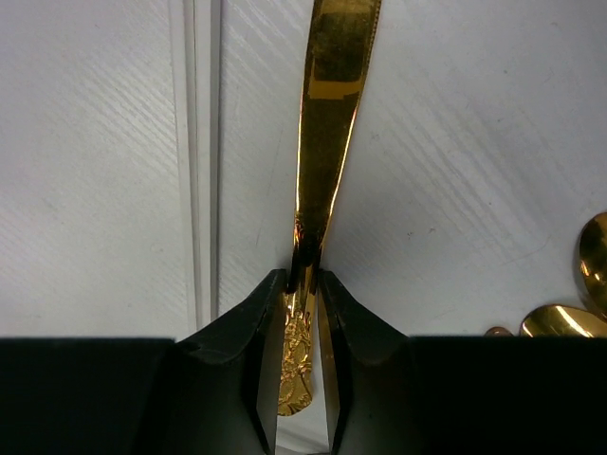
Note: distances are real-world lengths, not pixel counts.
Q: Tell me how far it is between the spot at pixel [334, 50] and the spot at pixel [231, 150].
A: about 4.6 cm
Q: Tell me how far it is between the spot at pixel [421, 142] and the spot at pixel [440, 33].
A: about 3.2 cm
Q: Tell me how far it is between the spot at pixel [149, 152] and the spot at pixel [79, 200].
A: about 3.7 cm
Q: Tell me the distance from the viewpoint to the spot at pixel [149, 152].
A: about 13.1 cm
Q: Judge whether the spot at pixel [440, 33] lies more than 14 cm away from the camera. Write 1 for yes and 0 for no.
A: 0
Q: Camera distance of the spot at pixel [79, 200]?
A: about 14.2 cm
